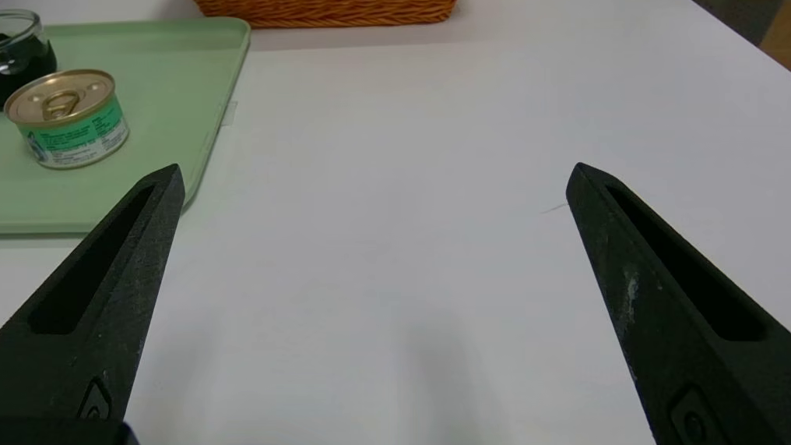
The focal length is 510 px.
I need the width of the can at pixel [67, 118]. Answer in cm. 5.8
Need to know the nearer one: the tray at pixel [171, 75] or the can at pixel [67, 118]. can
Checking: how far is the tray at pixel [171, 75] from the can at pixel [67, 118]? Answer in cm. 12.3
